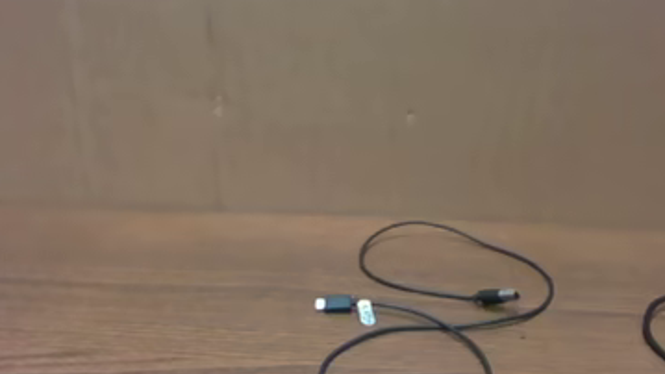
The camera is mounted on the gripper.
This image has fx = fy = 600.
From this vantage point, how far off is the brown wall at pixel 351,60 (inches)? Tell me briefly.
Answer:
Looks like 23.0 in.
depth of the spot at 489,287
I need it in inches. Tell me briefly.
Answer:
It's about 19.4 in away.
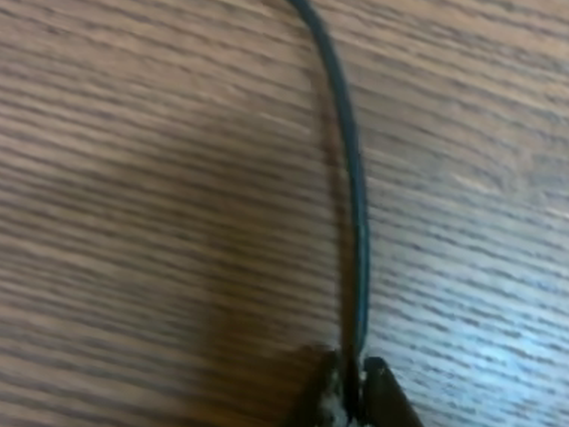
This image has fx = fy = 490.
From this vantage point, how far off is the spot at 335,285 (inches)? Tell me briefly.
Answer:
Looks like 4.2 in.
depth of the spot at 126,362
I need it in inches. Tell me briefly.
Answer:
It's about 4.3 in away.
